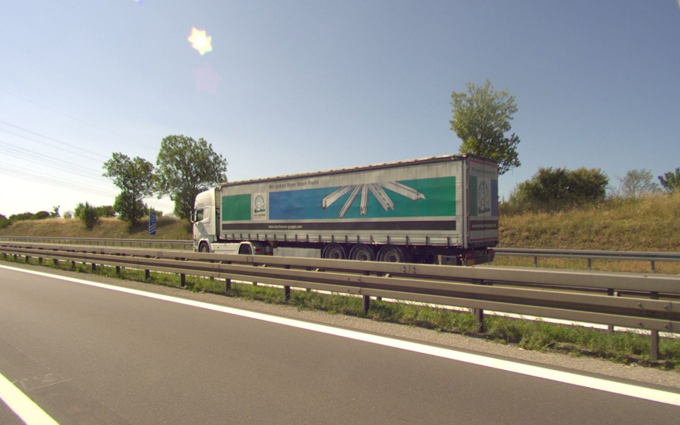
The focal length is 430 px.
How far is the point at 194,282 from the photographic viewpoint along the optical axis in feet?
39.3

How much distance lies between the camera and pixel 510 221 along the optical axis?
1264 centimetres

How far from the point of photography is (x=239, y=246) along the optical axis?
21028 millimetres

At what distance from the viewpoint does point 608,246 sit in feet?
63.0

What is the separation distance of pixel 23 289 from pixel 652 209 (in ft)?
80.4

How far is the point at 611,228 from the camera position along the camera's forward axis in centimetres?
1995

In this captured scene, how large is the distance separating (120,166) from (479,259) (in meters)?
49.2

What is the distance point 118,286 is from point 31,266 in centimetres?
1099

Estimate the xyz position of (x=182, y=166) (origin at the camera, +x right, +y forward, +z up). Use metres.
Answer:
(-15.44, 42.02, 4.36)

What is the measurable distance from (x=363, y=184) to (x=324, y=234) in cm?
273

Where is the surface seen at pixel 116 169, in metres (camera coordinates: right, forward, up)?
(-26.94, 51.56, 5.09)

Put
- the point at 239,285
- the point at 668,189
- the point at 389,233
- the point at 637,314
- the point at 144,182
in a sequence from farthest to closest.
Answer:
the point at 144,182
the point at 668,189
the point at 389,233
the point at 239,285
the point at 637,314

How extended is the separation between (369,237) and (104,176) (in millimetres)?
46382

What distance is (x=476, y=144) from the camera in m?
25.6

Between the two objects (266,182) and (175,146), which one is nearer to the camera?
(266,182)

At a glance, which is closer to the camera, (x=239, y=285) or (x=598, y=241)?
(x=239, y=285)

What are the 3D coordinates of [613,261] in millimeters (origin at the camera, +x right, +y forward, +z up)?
(11492, 18272, -2001)

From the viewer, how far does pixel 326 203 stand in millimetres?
17387

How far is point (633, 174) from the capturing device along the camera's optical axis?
77.9 ft

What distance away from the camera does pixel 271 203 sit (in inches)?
769

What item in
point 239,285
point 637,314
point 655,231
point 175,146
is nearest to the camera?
point 637,314

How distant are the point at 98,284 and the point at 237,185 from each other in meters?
10.4

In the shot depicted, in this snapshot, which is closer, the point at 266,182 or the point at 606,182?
the point at 266,182
